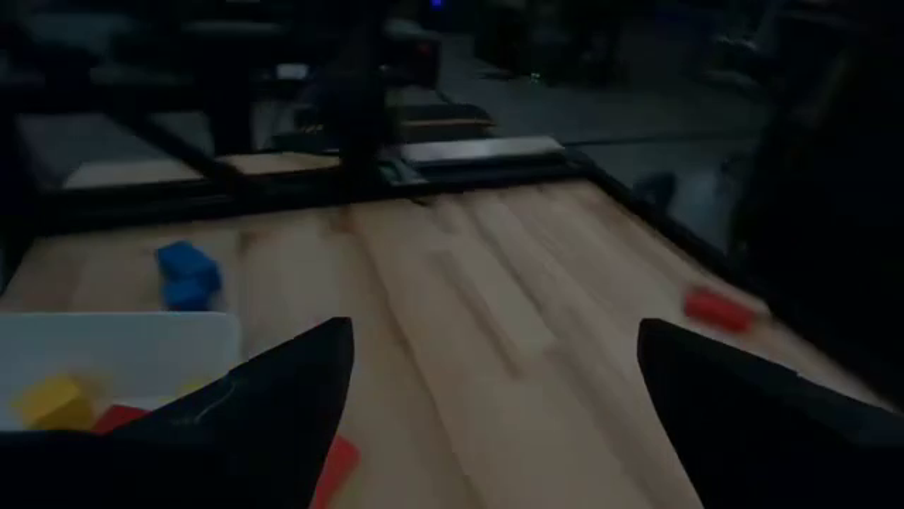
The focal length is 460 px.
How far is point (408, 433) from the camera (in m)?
0.341
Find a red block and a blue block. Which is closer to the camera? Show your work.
Red block: at (343, 457), depth: about 30.8 cm
Blue block: at (184, 262), depth: about 43.1 cm
Compare the depths: 30.8 < 43.1
Closer to the camera: red block
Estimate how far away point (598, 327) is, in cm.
45.7
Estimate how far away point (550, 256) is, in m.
0.555
